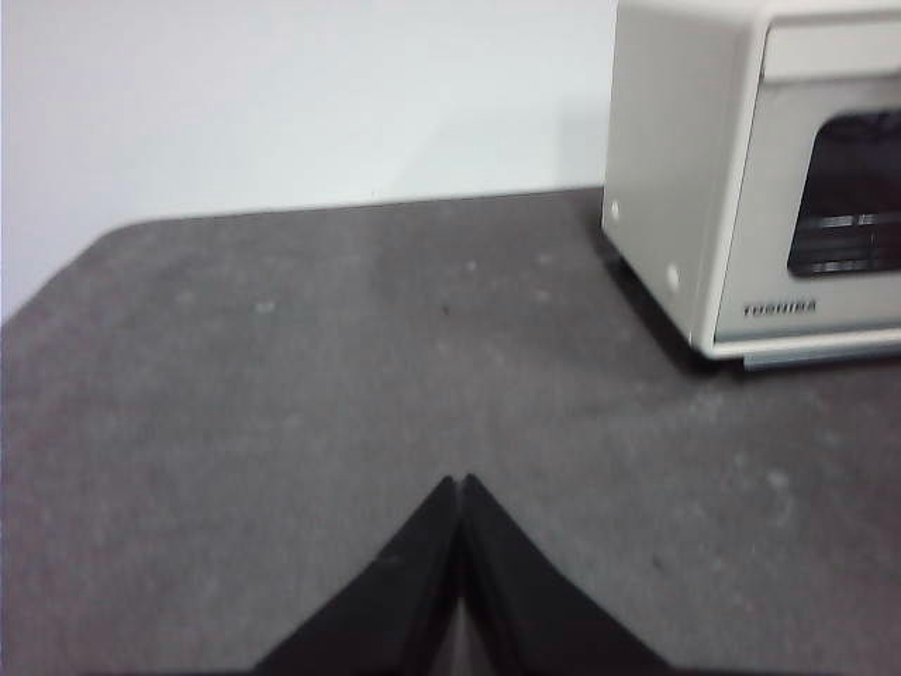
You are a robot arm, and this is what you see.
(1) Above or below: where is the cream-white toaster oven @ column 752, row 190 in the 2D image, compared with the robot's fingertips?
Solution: The cream-white toaster oven @ column 752, row 190 appears above the robot's fingertips in the 2D image.
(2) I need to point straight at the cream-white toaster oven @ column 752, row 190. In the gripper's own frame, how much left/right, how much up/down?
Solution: The gripper should go 0.143 m right and 0.028 m up.
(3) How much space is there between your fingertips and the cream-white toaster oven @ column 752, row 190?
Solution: 0.262 m in a straight line.
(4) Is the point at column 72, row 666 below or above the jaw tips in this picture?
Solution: The point at column 72, row 666 appears below the jaw tips in the picture.
